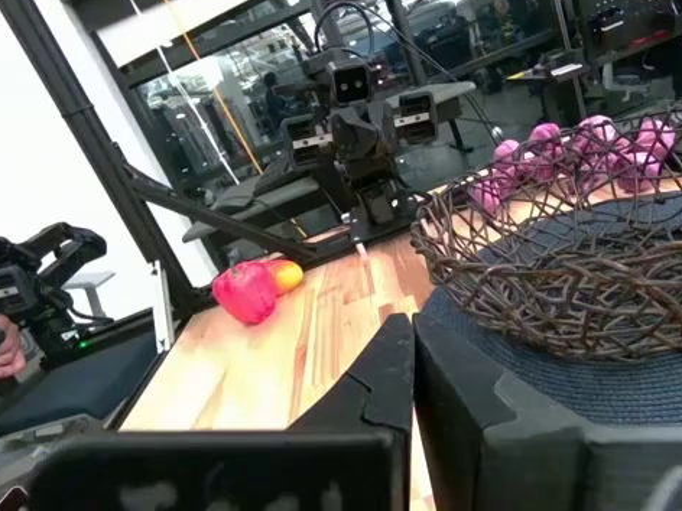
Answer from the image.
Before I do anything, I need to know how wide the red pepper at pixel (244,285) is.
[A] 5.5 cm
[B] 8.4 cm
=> [B]
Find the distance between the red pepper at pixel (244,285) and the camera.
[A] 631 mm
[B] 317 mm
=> [A]
